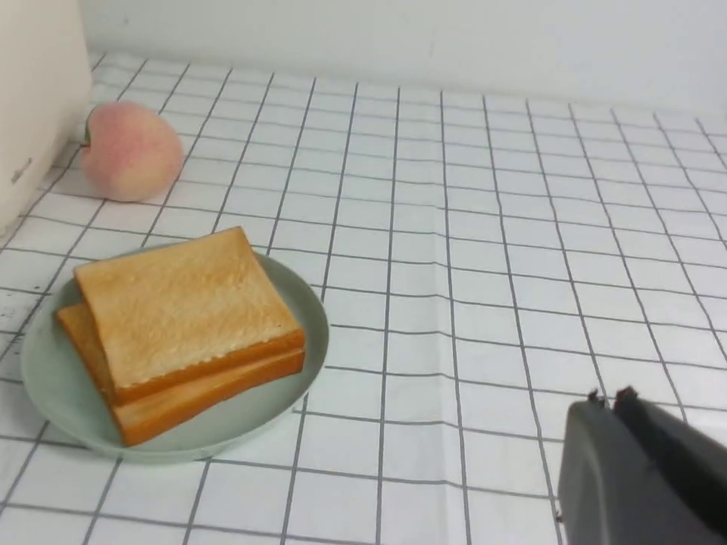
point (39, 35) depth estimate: 52 cm
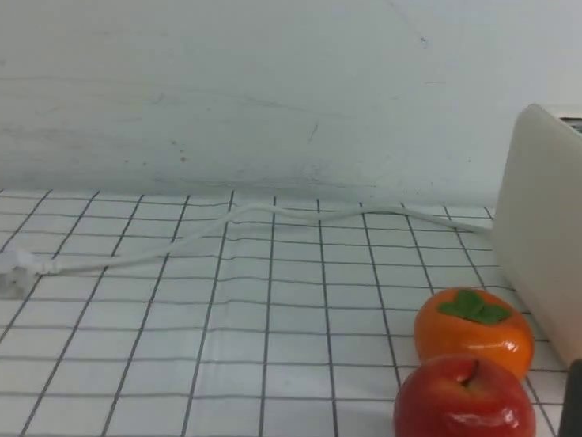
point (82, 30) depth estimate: 73 cm
